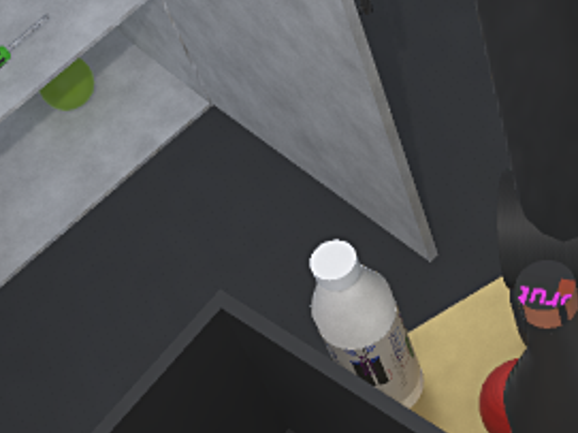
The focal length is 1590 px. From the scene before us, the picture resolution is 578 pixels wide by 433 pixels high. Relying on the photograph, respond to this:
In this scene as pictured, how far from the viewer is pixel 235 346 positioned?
1.03 metres

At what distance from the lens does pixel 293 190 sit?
212.1cm

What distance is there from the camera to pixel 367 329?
103.0 centimetres

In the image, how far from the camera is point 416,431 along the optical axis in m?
0.92

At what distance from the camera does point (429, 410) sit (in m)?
1.12

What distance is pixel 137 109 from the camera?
2.27m
